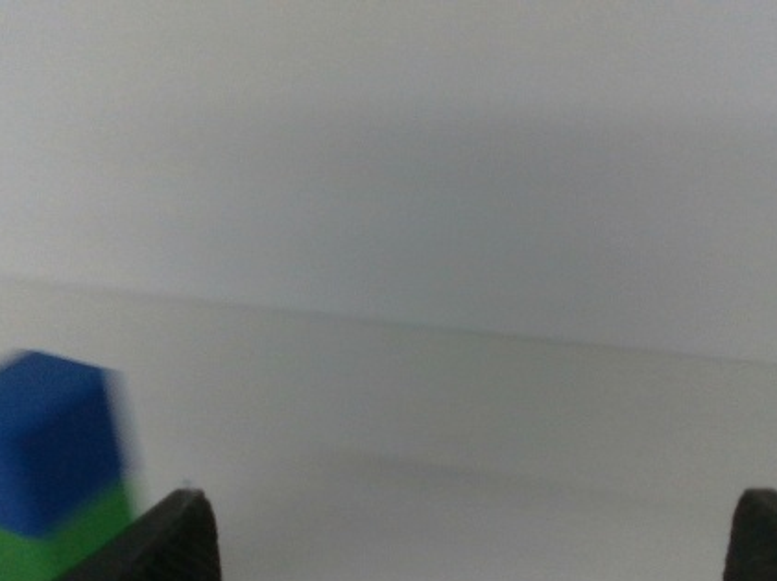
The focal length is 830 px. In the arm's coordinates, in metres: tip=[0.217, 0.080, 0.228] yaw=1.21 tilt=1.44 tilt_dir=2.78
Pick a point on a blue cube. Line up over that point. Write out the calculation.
Blue cube: pixel (24, 423)
Spot straight below the gripper: below the image
Error right in the image ≈ -0.159 m
Error up in the image ≈ 0.173 m
Image right, in the arm's axes = (cos(yaw), sin(yaw)) = (cos(1.21), sin(1.21)) = (0.353, 0.936)
Image up, in the arm's axes = (-sin(yaw), cos(yaw)) = (-0.936, 0.353)
Move = error right × image right + error up × image up = -0.159 × (0.353, 0.936) + 0.173 × (-0.936, 0.353) = (-0.218, -0.088) m
New position = tip + move = (0.217, 0.080) + (-0.218, -0.088) = (-0.001, -0.008) m
Distance to move = √((-0.218)² + (-0.088)²) = 0.235 m
Lined up already (within 0.02 m)? 0.235 ≥ 0.02, so no
